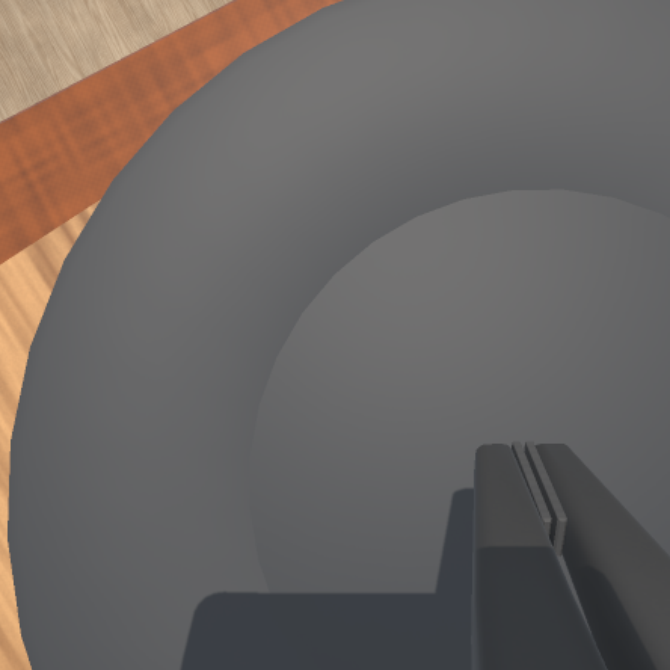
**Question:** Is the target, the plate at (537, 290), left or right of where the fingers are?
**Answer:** It's right for the plate at (537, 290).

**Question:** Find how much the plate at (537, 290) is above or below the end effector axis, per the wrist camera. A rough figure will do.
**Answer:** Moving 17 mm up aligns it.

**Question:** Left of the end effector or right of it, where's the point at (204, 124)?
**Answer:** Hmm, left.

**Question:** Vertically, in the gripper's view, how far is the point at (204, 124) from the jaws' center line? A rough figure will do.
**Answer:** About 58 mm up.

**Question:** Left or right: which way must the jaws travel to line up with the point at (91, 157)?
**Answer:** From what I can see, left.

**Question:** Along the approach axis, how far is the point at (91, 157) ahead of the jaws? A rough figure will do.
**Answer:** It's 81 mm.

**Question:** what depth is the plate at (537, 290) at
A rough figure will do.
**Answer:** I'd estimate 172 mm.

